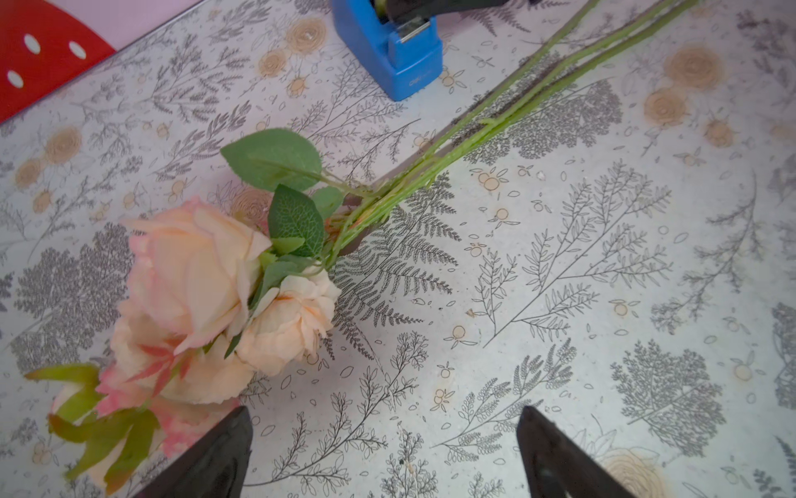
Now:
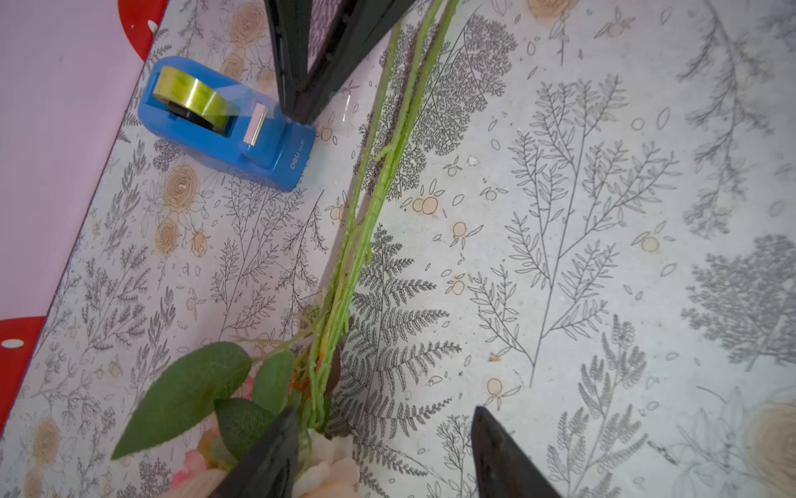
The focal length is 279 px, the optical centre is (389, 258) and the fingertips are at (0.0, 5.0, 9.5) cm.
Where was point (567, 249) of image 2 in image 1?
[566, 277]
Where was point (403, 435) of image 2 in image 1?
[371, 324]
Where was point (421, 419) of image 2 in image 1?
[392, 321]
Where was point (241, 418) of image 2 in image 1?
[294, 208]
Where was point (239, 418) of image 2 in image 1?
[291, 207]
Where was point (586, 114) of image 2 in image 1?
[635, 200]
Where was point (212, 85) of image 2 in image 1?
out of view
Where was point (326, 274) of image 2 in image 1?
[385, 178]
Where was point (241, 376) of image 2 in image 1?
[307, 183]
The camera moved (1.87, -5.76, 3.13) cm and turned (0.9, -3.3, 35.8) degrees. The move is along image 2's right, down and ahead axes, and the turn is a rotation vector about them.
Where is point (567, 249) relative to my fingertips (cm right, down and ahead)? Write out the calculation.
Match in image 1: (566, 277)
Lens distortion: small
Without the rotation = (566, 277) rotated by (-0.9, 3.3, -35.8) degrees = (566, 166)
Parallax in y = 166 - 249 = -83 px
Pixels from centre = 166 - 258 = -92 px
Depth = (focal length * move down - pixels from centre * move ahead) / parallax = (279 * (-5.76) - (-92) * 3.13) / (-83) = (-1607.04 - (-287.96)) / (-83) = -1319.08 / (-83) = 15.9 cm
Right of the camera = (x - centre x) * depth / focal length = (567 - 389) * 15.9 / 279 = 10.1 cm
Down from the camera = (y - centre y) * depth / focal length = (249 - 258) * 15.9 / 279 = -0.5 cm
Offset = (right, down, depth) - fingertips = (10.1, -0.5, 15.9) - (0.0, 5.0, 9.5) = (10.1, -5.5, 6.4) cm
Between the fingers? no
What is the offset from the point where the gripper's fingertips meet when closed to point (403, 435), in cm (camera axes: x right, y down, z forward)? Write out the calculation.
Match in image 1: (371, 324)
Lens distortion: small
Without the rotation = (371, 324) rotated by (-0.9, 3.3, -35.8) degrees = (430, 322)
Parallax in y = 322 - 435 = -113 px
Pixels from centre = 322 - 258 = 64 px
Depth = (focal length * move down - pixels from centre * move ahead) / parallax = (279 * (-5.76) - 64 * 3.13) / (-113) = (-1607.04 - 200.32) / (-113) = -1807.36 / (-113) = 16.0 cm
Right of the camera ≈ 0.9 cm
Down from the camera ≈ 9.5 cm
Offset = (right, down, depth) - fingertips = (0.9, 9.5, 16.0) - (0.0, 5.0, 9.5) = (0.9, 4.5, 6.5) cm
Between the fingers? no
